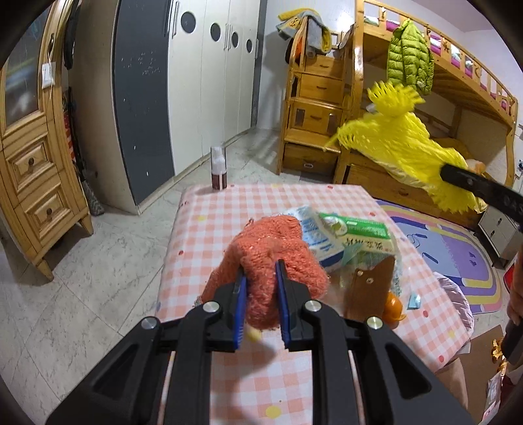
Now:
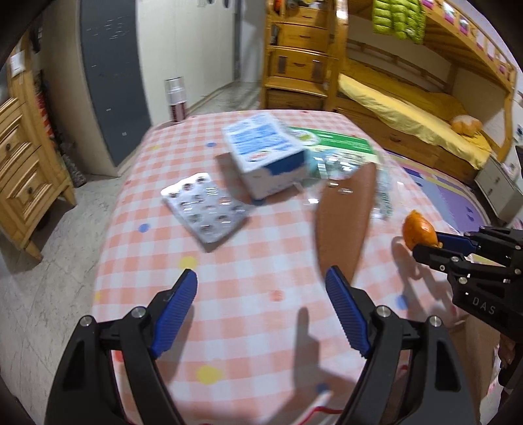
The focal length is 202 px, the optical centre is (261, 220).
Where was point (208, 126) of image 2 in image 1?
[248, 200]
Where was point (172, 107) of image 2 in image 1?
[214, 176]
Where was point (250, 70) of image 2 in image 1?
[267, 117]
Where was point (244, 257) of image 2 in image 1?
hidden
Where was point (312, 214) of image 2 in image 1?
[342, 296]
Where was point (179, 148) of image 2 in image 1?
[226, 224]
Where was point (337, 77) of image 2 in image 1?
hidden
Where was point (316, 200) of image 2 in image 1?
[346, 282]
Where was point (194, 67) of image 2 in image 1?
[216, 112]
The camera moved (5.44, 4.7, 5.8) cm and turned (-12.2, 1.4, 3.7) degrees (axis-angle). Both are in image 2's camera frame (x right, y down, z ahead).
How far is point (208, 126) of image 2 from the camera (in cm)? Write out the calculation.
In image 1: (248, 200)
Lens distortion: too large to triangulate
Depth ≈ 32.5 cm
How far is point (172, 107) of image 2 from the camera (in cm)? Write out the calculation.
In image 1: (214, 176)
Lens distortion: too large to triangulate
Depth ≈ 31.3 cm
